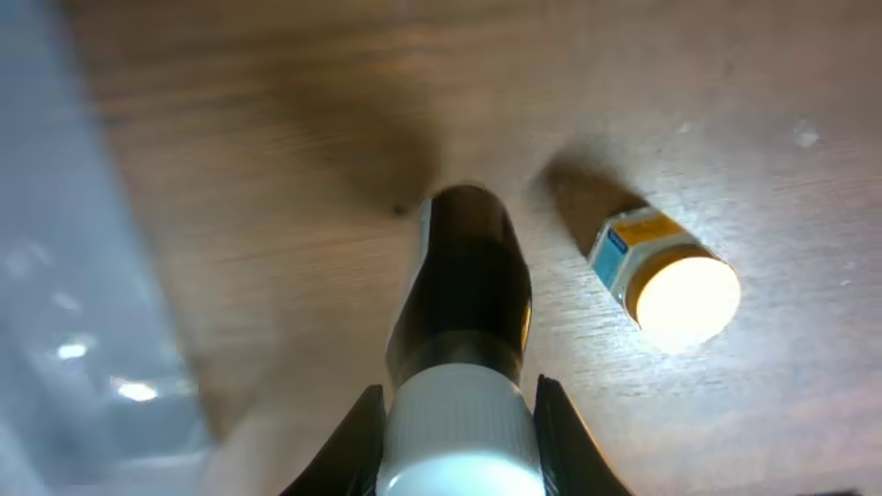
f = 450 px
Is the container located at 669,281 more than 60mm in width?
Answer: No.
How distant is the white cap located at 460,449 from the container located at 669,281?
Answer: 129mm.
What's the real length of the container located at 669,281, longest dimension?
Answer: 62mm.
